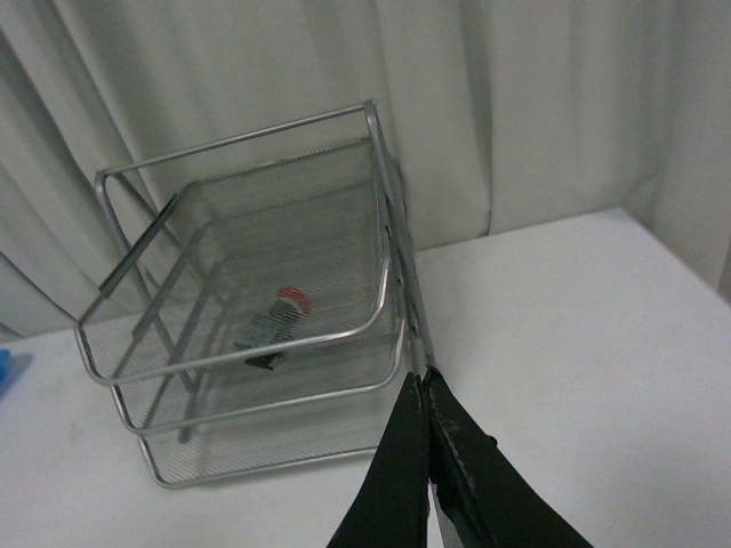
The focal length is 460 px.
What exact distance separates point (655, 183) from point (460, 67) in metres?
0.305

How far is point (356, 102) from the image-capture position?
0.534 m

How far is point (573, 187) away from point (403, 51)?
0.949ft

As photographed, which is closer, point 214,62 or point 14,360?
point 214,62

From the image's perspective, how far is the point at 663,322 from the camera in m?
0.457

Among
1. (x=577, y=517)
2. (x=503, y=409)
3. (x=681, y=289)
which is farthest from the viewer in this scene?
(x=681, y=289)

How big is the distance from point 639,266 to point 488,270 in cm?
17.2

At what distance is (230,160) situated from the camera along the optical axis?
0.563m

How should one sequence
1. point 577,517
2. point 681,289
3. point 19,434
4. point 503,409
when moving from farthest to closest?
point 19,434, point 681,289, point 503,409, point 577,517

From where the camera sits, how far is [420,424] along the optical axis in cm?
8.1

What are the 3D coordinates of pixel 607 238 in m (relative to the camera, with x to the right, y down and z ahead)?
(0.309, -0.053, 0.580)

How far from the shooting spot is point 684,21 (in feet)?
1.576

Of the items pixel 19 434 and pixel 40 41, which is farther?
pixel 19 434

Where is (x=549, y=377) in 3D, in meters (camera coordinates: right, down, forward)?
(0.178, 0.095, 0.439)

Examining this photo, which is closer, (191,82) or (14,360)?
(191,82)

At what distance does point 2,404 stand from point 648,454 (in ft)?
2.546

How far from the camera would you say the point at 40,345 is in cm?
72.0

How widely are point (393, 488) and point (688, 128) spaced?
0.623 m

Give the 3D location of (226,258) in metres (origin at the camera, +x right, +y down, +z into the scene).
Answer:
(-0.199, -0.030, 0.649)

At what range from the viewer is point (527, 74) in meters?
0.512

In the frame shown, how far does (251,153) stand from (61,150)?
228 mm

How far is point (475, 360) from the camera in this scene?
47.7cm

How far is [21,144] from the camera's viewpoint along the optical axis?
0.524 m
